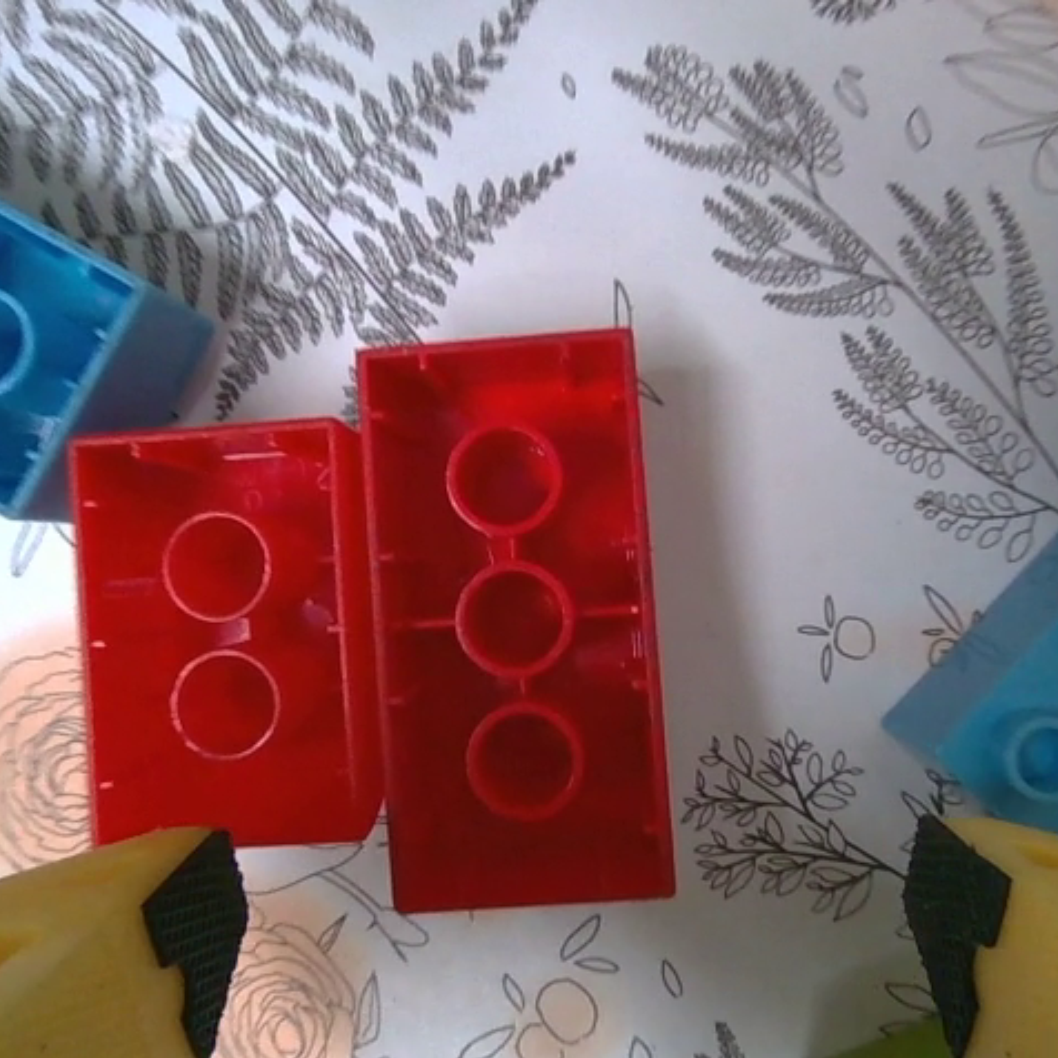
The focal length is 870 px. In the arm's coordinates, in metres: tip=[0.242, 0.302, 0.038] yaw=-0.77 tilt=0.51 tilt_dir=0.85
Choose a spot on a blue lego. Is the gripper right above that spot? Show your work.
Blue lego: at (3, 343)
Going straight down, the gripper lands at: (576, 842)
Error right in the image ≈ -0.071 m
Error up in the image ≈ 0.062 m
Image right, in the arm's axes = (cos(yaw), sin(yaw)) = (cos(-0.77), sin(-0.77)) = (0.718, -0.696)
Image up, in the arm's axes = (-sin(yaw), cos(yaw)) = (0.696, 0.718)
Move = error right × image right + error up × image up = -0.071 × (0.718, -0.696) + 0.062 × (0.696, 0.718) = (-0.008, 0.094) m
Target = tip + move = (0.242, 0.302) + (-0.008, 0.094) = (0.234, 0.396) m
Distance to move = √((-0.008)² + 0.094²) = 0.094 m
Lined up (within 0.02 m)? 0.094 ≥ 0.02, so no
